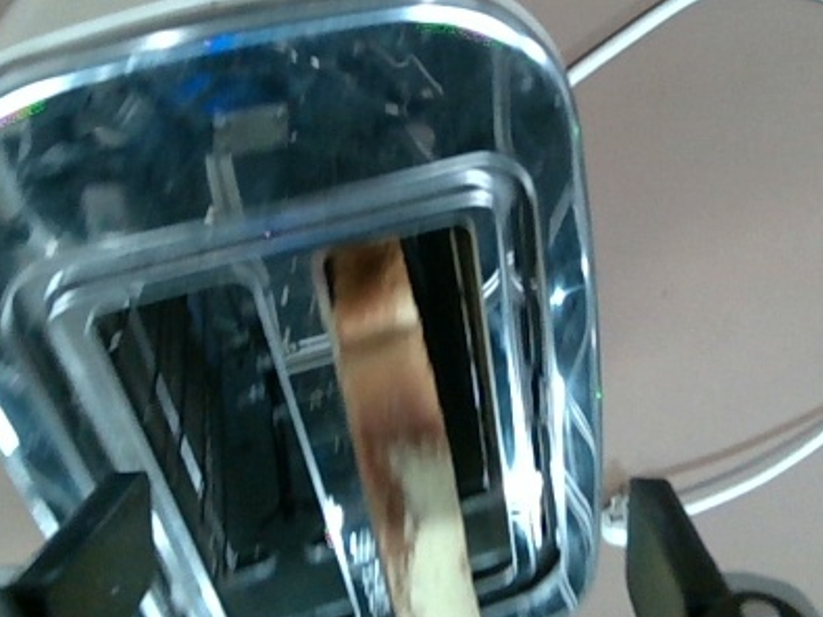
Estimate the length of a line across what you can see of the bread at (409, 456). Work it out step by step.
Physical size ≈ 2.2 cm
Edges: (359, 468), (448, 448)
Apparent size = √((448 - 359)² + (468 - 448)²) = 91 px
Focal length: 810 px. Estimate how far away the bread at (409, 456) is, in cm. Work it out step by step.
Depth = focal length × physical size / apparent size = 810 × 2.2 / 91 = 19.6 cm
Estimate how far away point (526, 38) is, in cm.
17.7
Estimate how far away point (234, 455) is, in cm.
24.3
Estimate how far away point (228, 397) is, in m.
0.235
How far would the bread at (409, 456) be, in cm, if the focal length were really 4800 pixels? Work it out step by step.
Depth = focal length × physical size / apparent size = 4800 × 2.2 / 91 = 116.0 cm
